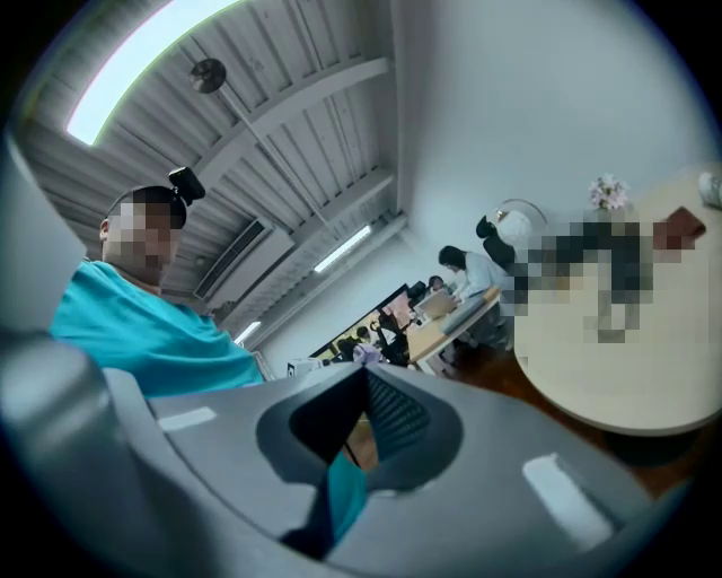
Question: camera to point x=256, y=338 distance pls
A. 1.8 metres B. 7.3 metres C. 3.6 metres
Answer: C

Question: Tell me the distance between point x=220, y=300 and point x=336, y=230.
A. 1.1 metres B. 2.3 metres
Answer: B

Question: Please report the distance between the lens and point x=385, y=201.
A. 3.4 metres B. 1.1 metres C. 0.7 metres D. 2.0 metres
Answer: A

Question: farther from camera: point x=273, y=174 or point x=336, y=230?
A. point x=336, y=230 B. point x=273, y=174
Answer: A

